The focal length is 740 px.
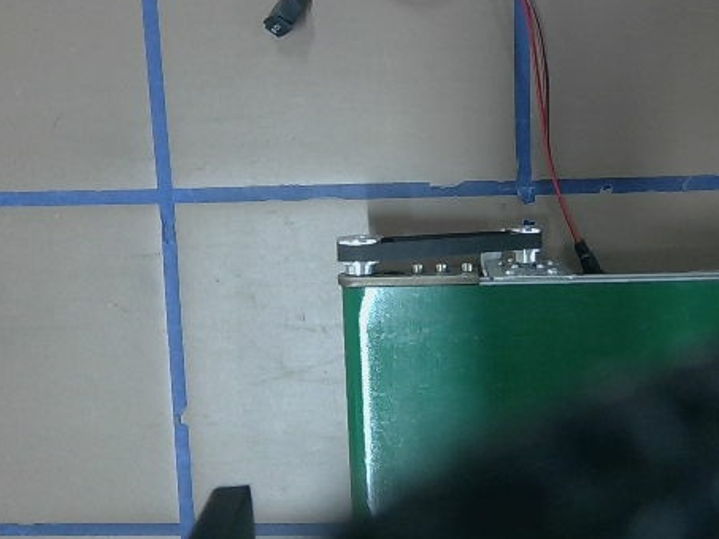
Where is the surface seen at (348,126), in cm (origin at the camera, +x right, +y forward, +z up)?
(-0.7, 48.1, 9.4)

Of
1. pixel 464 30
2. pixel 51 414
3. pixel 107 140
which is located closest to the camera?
pixel 464 30

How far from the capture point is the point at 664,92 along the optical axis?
0.455 meters

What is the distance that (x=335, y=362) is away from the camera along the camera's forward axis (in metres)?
0.511

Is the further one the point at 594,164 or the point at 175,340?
the point at 175,340

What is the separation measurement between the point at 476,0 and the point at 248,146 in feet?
0.578

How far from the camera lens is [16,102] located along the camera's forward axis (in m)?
0.503

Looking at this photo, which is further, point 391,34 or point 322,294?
point 322,294

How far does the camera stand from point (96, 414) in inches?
21.16

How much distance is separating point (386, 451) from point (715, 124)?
0.959ft

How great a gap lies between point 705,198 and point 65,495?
1.605 ft

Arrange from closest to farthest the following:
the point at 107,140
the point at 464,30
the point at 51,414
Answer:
the point at 464,30
the point at 107,140
the point at 51,414

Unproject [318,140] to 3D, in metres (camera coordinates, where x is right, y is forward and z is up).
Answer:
(-0.027, 0.485, 0.085)

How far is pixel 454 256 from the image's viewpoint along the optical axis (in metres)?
0.431

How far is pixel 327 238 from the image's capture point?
49.6 centimetres

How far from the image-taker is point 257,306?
0.510 m

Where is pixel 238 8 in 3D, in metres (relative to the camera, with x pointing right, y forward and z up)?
(-0.078, 0.475, 0.169)

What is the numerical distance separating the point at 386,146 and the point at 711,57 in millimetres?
216

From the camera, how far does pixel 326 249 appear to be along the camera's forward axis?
49.8 centimetres

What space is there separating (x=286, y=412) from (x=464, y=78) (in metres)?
0.258

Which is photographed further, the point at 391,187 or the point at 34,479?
the point at 34,479

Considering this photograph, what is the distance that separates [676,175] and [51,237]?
421mm

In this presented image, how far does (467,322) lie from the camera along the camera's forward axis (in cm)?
42.2
